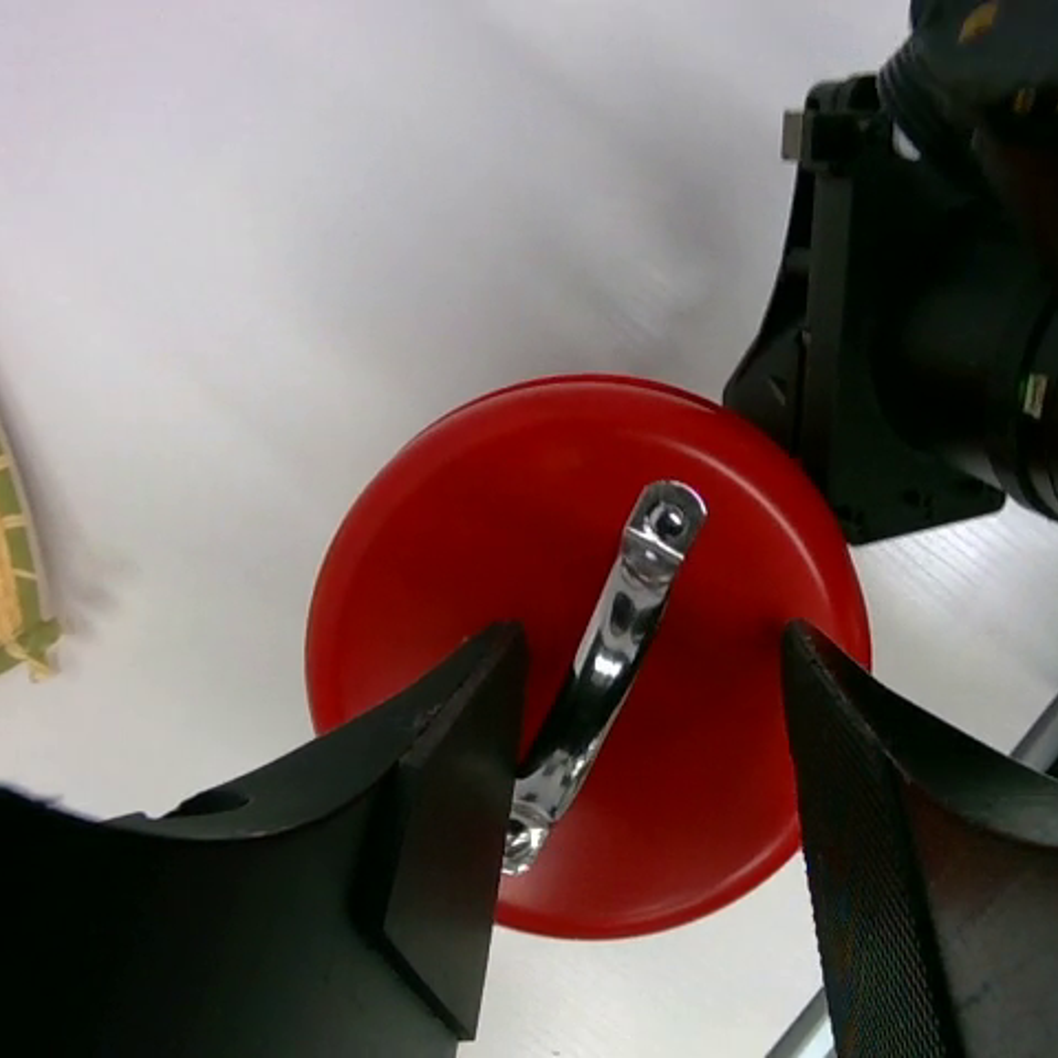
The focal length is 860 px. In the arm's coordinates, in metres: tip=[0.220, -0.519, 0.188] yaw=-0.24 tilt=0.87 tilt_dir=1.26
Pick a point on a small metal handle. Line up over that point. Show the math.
Small metal handle: pixel (666, 516)
Spot straight below the gripper: (647, 641)
Gap right in the picture ≈ 0.003 m
Gap up in the picture ≈ 0.021 m
Picture right, in the arm's axes = (cos(yaw), sin(yaw)) = (cos(-0.24), sin(-0.24)) = (0.971, -0.238)
Picture up, in the arm's axes = (-sin(yaw), cos(yaw)) = (0.238, 0.971)
Move = gap right × picture right + gap up × picture up = 0.003 × (0.971, -0.238) + 0.021 × (0.238, 0.971) = (0.008, 0.020) m
New position = tip + move = (0.220, -0.519) + (0.008, 0.020) = (0.228, -0.499) m
Length of the move = √(0.008² + 0.020²) = 0.022 m
Lined up before the move (within 0.02 m)? 0.022 ≥ 0.02, so no
